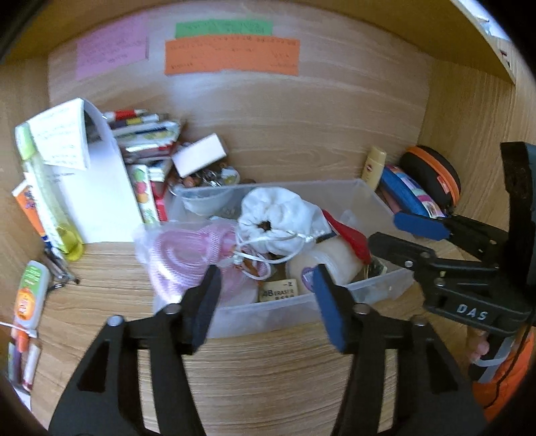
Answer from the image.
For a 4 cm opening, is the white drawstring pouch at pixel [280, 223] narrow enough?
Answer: no
